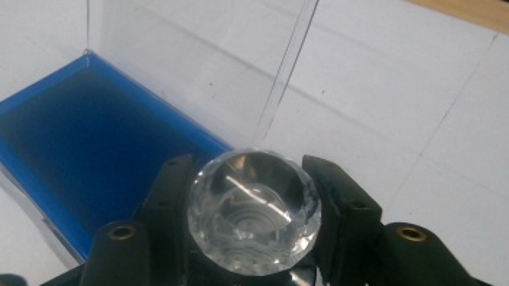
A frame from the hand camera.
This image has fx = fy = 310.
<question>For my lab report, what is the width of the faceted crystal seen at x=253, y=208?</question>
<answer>Looks like 0.035m.</answer>
